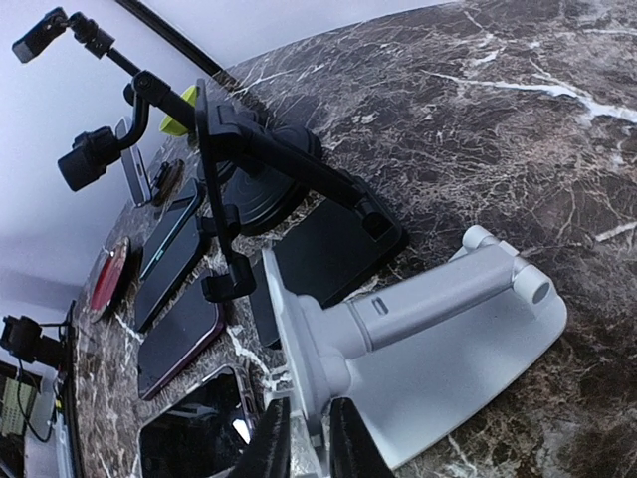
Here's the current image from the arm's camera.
1. Depth-wise, the spot at x=119, y=228 or the spot at x=582, y=164: which comes first?
The spot at x=582, y=164
2. Of the white phone stand located at x=467, y=363 and the spot at x=141, y=254, which lies nearer to the camera?
The white phone stand located at x=467, y=363
3. How far is the spot at x=119, y=228 from the white phone stand located at x=467, y=363? Don't use digits.
Seventy-three centimetres
4. Of the spot at x=112, y=21 and the spot at x=21, y=343, which lies nearer to the camera?
The spot at x=21, y=343
5. Distance of the spot at x=46, y=291 from the lens? Don't use digits.
Seventy centimetres
6. Need depth of the spot at x=208, y=409 from the camera. Don't use digits.
Twenty-one centimetres
7. Roughly how far is the spot at x=141, y=254 from the spot at x=21, y=343 in the actual scene? Don't use digits.
Thirty-six centimetres
